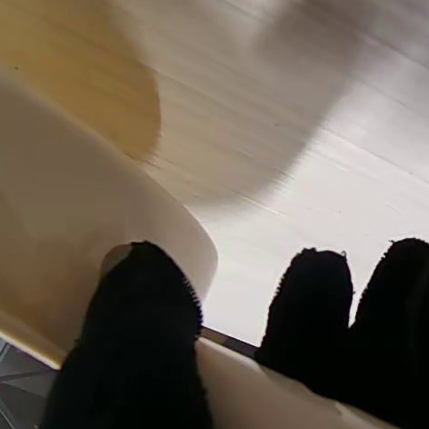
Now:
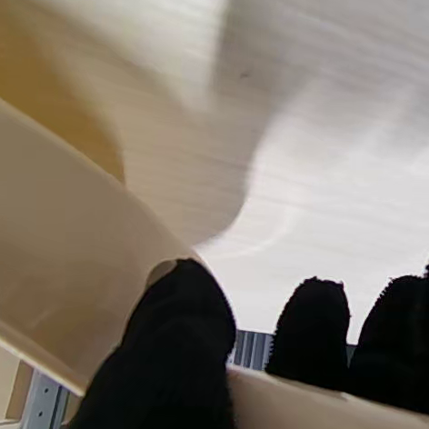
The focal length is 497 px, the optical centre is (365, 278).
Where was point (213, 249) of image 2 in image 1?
hidden
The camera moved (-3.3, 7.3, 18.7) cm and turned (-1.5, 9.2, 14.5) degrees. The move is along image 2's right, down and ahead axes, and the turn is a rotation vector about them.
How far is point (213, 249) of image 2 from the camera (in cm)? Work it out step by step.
In image 1: hidden, so can't triangulate
Depth ≈ 27.2 cm
